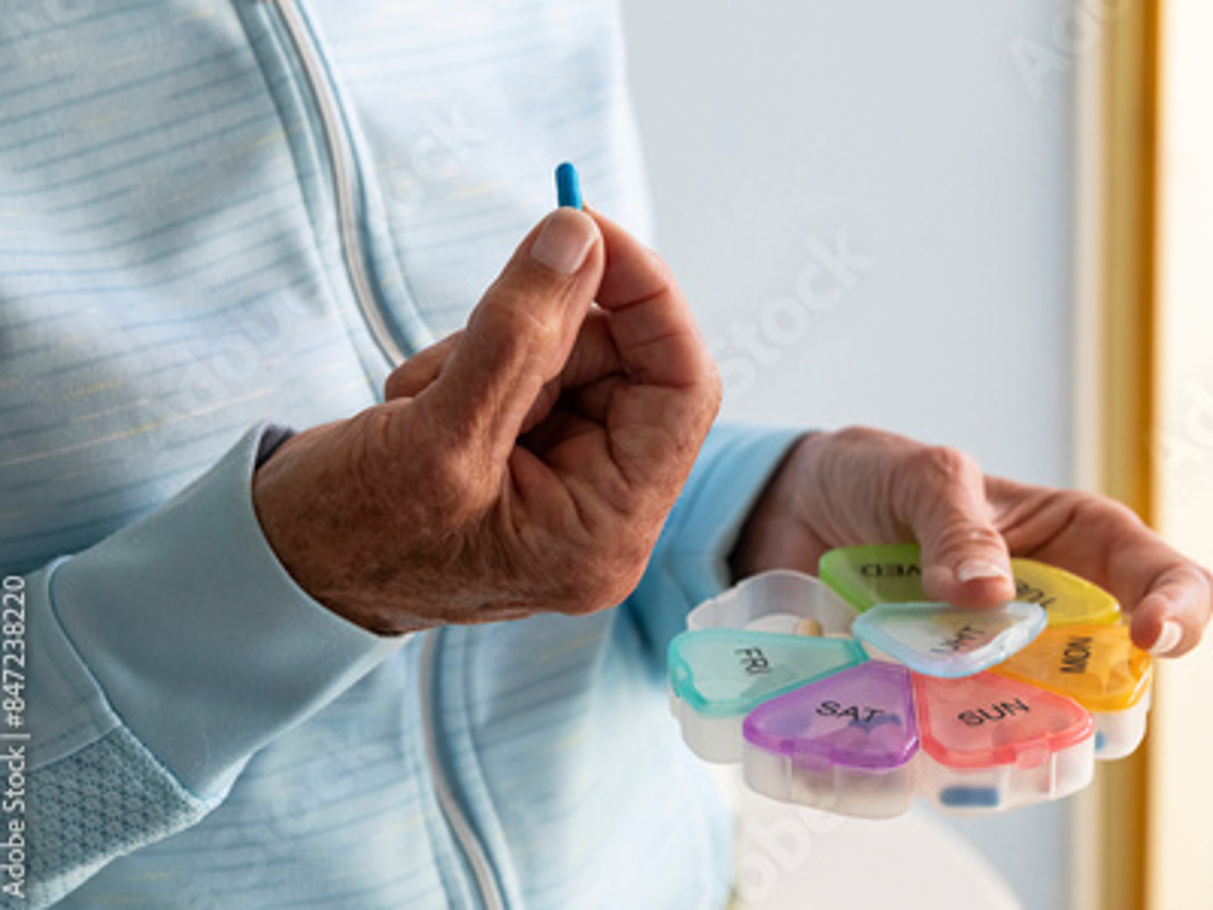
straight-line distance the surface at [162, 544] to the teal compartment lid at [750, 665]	13 cm.
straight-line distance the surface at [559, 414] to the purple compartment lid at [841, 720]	9 cm.
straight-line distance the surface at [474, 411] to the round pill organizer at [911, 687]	13 cm.
